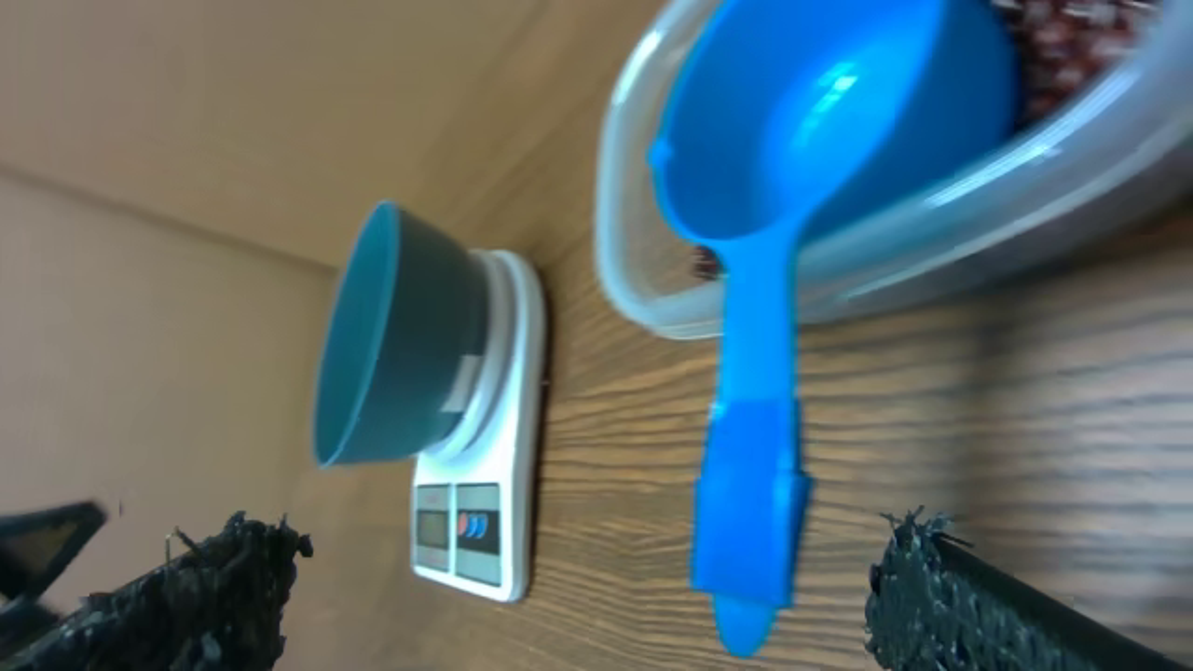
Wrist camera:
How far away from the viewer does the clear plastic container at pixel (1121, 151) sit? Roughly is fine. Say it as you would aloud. Nine centimetres.
